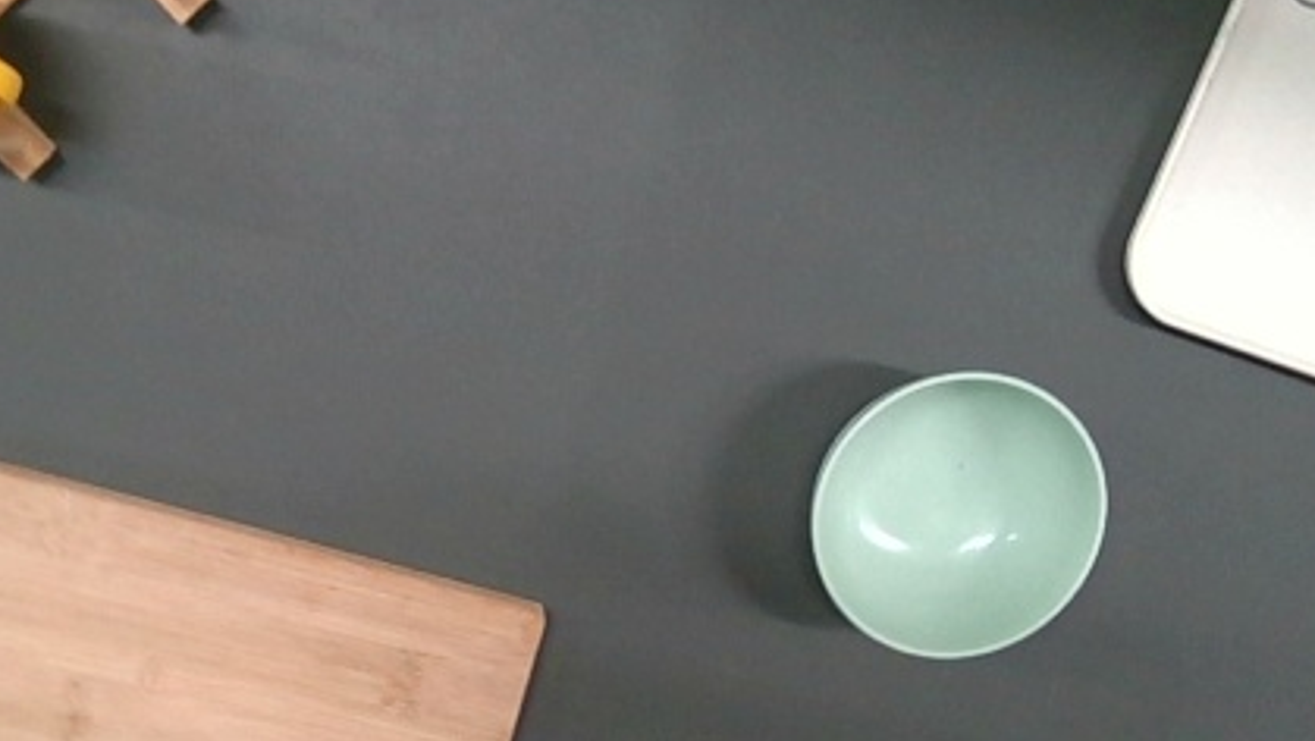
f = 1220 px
(1) To pick up the pale green bowl at column 965, row 485, how wide is it across? Use centimeters. Reply in plain English.
Solution: About 13.0 cm across.
